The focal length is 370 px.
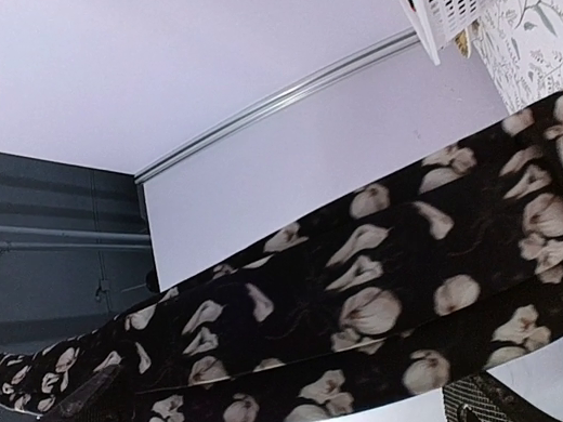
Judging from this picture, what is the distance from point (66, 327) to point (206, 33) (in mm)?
2705

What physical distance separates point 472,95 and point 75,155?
916 mm

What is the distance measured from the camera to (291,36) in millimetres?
623

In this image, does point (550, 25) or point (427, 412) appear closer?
point (550, 25)

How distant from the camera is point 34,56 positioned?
47.2 cm

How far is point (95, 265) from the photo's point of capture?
2.81 m

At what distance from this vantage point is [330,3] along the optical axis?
55.3 cm

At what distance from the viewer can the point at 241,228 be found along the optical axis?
86.0cm

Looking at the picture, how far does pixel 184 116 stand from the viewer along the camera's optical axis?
2.656 ft

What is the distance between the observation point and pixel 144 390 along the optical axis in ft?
0.40

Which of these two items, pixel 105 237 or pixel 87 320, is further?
pixel 87 320

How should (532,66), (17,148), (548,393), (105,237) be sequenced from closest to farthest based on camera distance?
(532,66)
(548,393)
(17,148)
(105,237)

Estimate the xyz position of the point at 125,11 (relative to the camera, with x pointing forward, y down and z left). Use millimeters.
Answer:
(458, -294, 233)

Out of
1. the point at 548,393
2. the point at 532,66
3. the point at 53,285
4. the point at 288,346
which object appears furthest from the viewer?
the point at 53,285

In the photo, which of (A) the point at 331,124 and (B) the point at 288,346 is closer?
(B) the point at 288,346

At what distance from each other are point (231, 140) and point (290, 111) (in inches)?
6.81

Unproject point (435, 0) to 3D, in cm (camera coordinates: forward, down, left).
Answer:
(24.5, -16.8, -12.4)

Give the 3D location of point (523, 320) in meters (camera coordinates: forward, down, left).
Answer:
(0.073, 0.027, -0.058)

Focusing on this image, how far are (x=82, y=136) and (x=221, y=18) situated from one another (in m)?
0.45

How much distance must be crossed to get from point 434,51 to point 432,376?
31.1 centimetres

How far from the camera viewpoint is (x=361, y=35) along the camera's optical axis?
65.5 centimetres

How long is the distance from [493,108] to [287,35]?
407 millimetres

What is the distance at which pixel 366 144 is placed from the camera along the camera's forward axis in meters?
0.72
